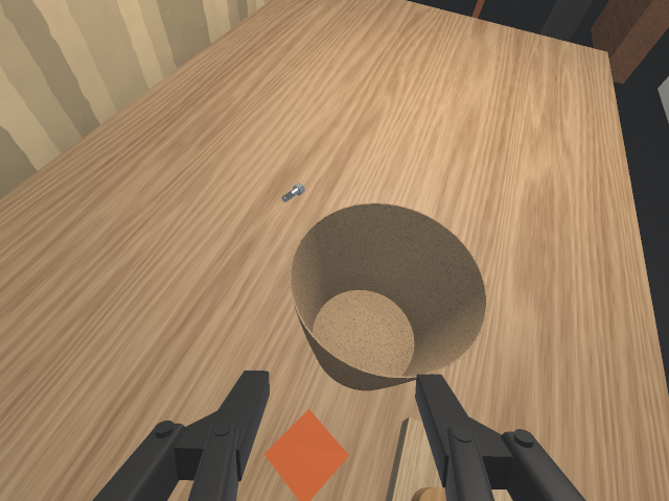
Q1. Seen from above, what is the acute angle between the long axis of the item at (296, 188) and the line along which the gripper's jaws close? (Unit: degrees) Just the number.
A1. 50

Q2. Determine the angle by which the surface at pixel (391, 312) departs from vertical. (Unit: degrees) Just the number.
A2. 90

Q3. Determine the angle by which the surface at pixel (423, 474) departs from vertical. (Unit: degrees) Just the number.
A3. 90

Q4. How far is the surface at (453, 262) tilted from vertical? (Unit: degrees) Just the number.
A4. 8

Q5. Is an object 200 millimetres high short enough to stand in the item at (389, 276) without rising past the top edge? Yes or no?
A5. no

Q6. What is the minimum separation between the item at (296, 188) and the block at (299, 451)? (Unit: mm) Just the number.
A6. 283

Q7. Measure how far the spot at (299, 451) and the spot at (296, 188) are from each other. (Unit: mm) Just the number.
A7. 337

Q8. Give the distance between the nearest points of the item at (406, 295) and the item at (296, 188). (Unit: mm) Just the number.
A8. 158

